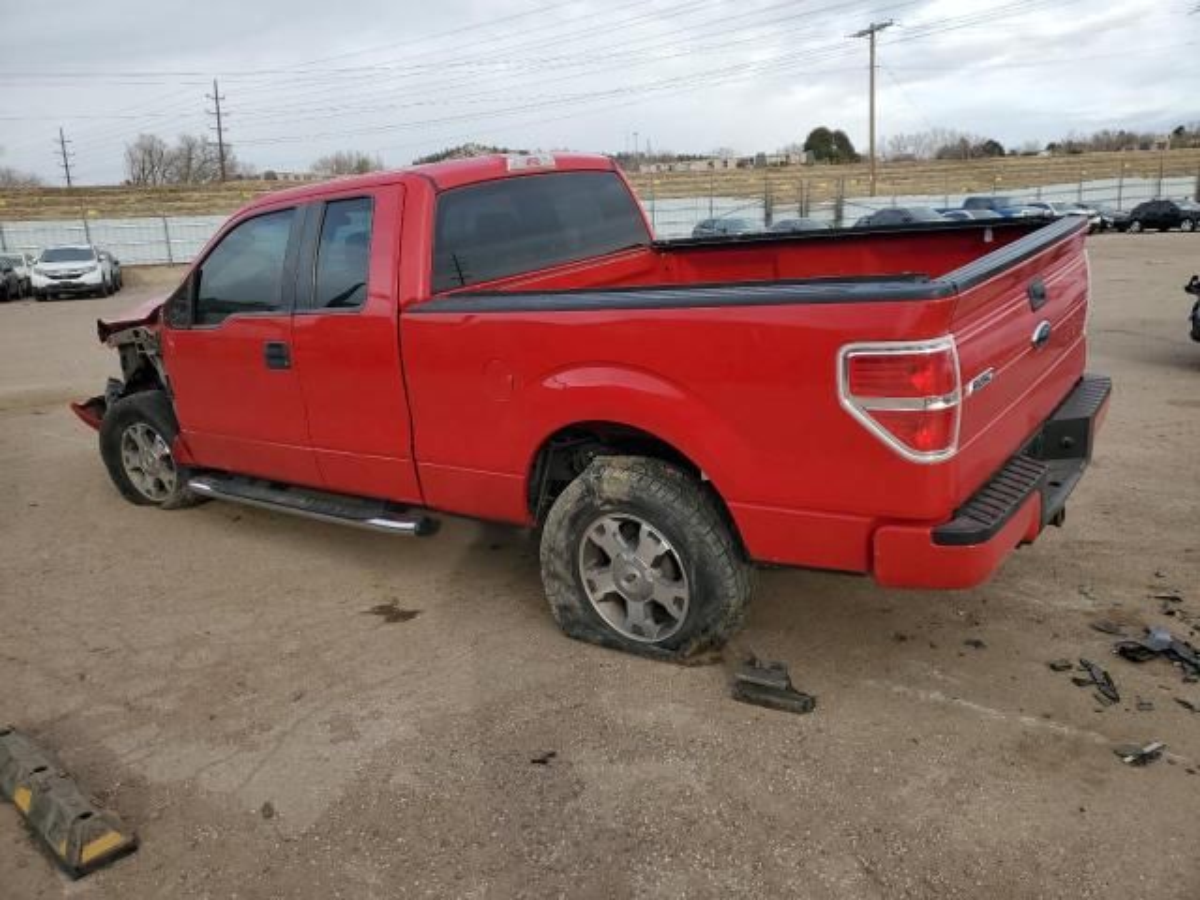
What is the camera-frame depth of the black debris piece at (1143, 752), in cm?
310.0
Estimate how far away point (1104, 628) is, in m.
3.955
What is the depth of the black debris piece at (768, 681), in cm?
353.3
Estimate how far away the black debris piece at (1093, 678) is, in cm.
354.1
